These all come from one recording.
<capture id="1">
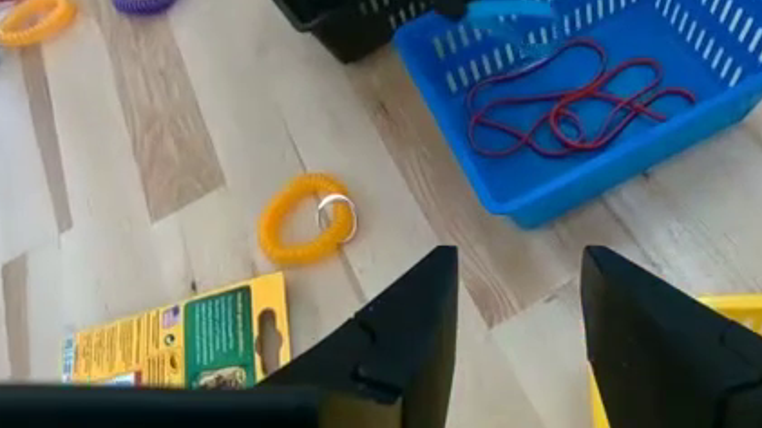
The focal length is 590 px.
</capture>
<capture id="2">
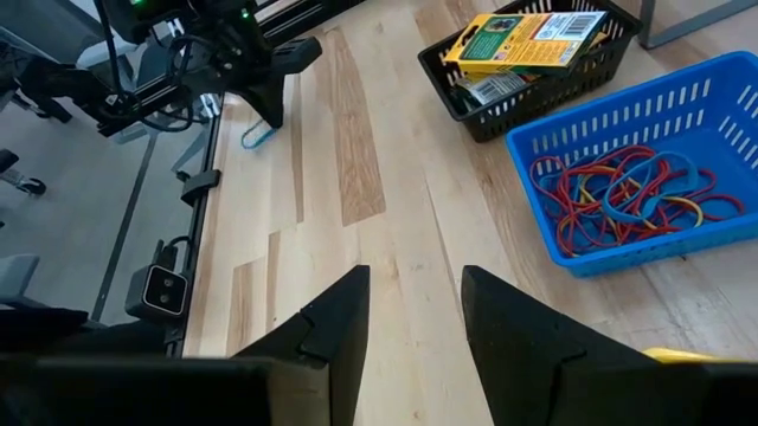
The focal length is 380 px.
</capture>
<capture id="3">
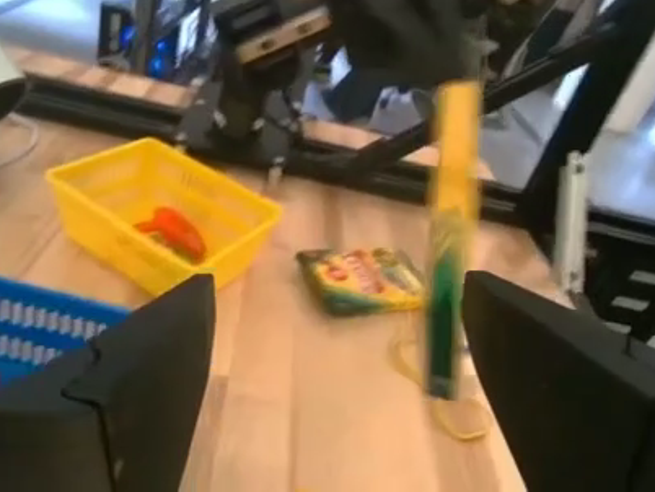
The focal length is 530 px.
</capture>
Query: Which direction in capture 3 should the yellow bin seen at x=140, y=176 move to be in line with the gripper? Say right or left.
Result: right
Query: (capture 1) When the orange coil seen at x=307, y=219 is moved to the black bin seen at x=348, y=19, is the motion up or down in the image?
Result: up
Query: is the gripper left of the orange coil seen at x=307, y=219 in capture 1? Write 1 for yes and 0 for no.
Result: 0
